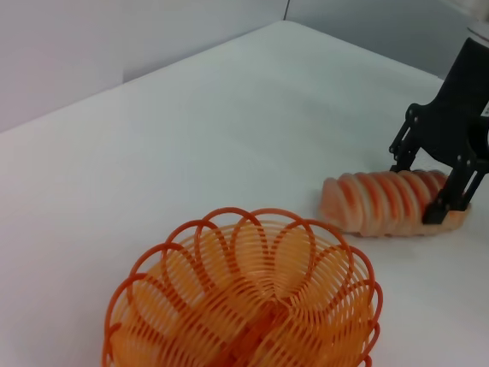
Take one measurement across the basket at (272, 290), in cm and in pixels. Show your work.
Physical size ≈ 14.8 cm
Opposite edges: (119, 287), (379, 287)
Apparent size = 379 - 119 = 260 px
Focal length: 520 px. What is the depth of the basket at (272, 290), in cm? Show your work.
Depth = focal length · physical size / apparent size = 520 · 14.8 / 260 = 29.6 cm
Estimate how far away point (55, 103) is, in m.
0.462
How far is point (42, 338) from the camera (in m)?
0.285
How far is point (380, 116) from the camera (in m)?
0.605
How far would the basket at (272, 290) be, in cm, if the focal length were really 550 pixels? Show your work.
Depth = focal length · physical size / apparent size = 550 · 14.8 / 260 = 31.3 cm
